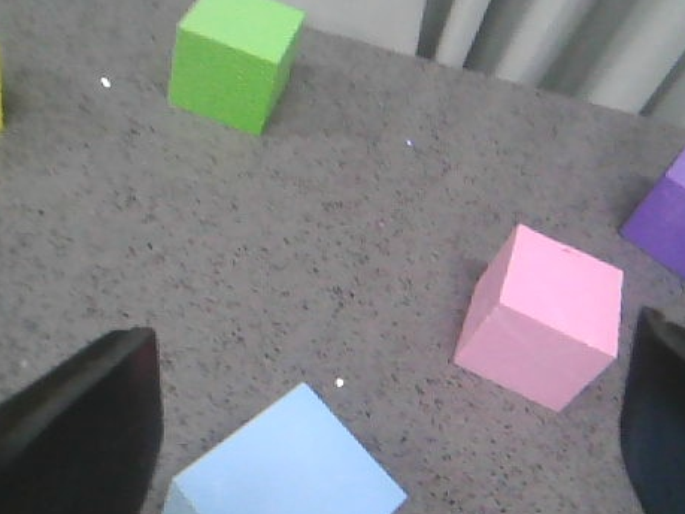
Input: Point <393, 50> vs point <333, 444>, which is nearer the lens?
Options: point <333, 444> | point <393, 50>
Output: point <333, 444>
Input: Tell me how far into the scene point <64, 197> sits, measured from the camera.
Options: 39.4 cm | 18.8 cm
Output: 39.4 cm
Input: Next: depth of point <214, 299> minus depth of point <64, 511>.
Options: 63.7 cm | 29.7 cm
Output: 29.7 cm
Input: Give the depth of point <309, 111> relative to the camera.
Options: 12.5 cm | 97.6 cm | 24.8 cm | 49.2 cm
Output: 49.2 cm
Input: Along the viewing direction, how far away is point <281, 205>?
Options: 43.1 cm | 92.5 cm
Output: 43.1 cm
